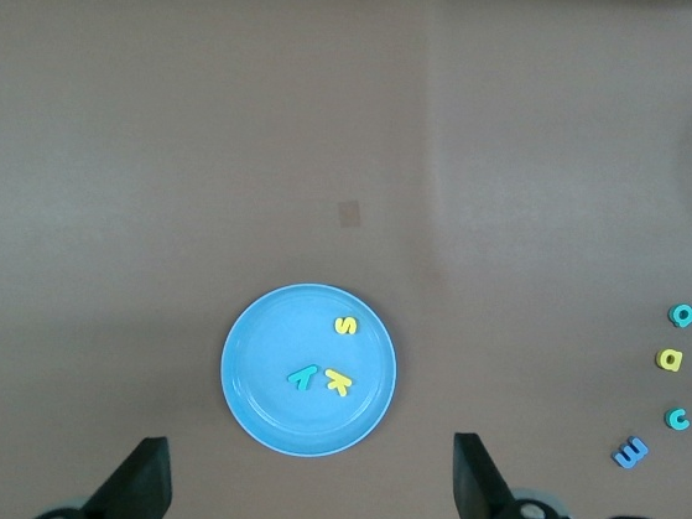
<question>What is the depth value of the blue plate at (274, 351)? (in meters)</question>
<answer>0.560</answer>
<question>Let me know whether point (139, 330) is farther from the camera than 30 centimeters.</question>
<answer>Yep</answer>
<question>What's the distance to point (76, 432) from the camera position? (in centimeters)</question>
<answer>56.4</answer>
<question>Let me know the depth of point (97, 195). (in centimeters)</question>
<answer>56.1</answer>
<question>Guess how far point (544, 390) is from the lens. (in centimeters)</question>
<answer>57.0</answer>
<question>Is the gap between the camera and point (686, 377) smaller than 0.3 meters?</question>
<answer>Nope</answer>
